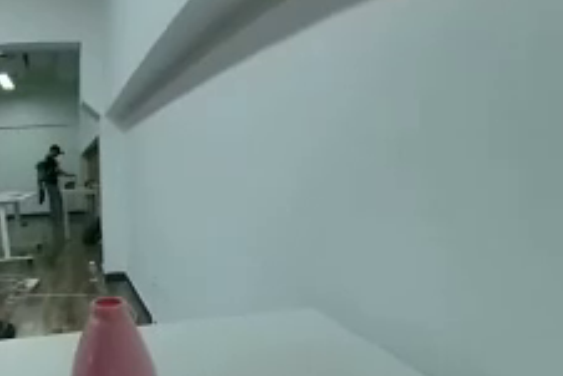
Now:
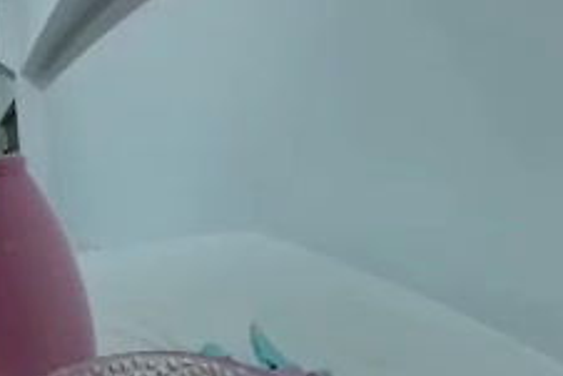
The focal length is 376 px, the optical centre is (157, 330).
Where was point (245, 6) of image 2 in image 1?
[317, 92]
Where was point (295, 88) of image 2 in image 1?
[358, 180]
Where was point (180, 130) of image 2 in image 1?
[252, 198]
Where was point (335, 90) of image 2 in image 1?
[394, 189]
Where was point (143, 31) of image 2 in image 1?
[222, 96]
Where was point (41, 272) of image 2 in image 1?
out of view
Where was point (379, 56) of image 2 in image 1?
[436, 162]
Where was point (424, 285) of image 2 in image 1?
out of view
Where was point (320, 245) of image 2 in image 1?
[371, 330]
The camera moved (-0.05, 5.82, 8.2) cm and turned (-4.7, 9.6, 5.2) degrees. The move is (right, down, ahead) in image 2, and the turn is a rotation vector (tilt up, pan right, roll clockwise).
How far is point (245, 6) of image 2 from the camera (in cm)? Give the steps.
In image 1: (317, 92)
Lens distortion: too large to triangulate
Depth: about 59.7 cm
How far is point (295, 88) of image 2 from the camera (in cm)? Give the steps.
In image 1: (358, 180)
Lens distortion: too large to triangulate
Depth: about 55.2 cm
